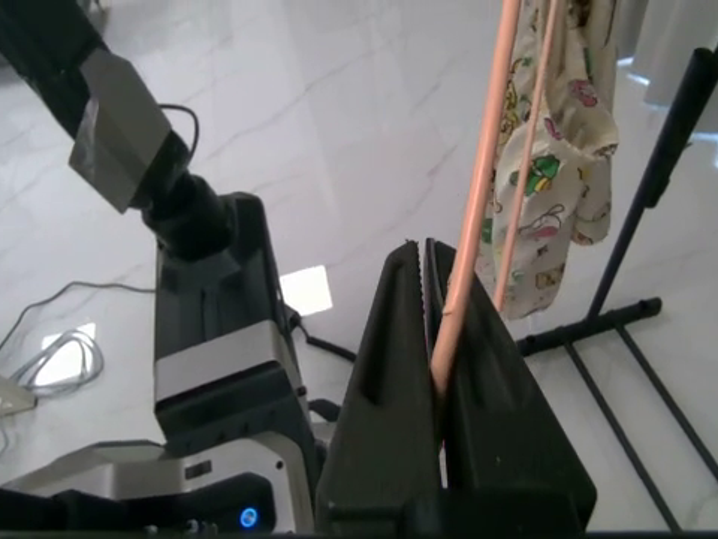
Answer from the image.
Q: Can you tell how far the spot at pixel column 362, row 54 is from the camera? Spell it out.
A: two hundred ten centimetres
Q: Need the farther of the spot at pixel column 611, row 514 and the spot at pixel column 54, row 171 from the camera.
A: the spot at pixel column 54, row 171
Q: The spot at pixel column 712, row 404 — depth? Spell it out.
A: one hundred five centimetres
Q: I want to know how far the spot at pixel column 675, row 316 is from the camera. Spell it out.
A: one hundred nineteen centimetres
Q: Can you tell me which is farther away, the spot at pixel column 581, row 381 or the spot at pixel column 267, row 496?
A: the spot at pixel column 581, row 381
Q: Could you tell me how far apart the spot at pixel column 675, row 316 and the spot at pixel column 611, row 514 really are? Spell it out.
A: fifty-three centimetres
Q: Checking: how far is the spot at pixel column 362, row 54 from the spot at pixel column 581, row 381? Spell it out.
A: one hundred sixty-two centimetres
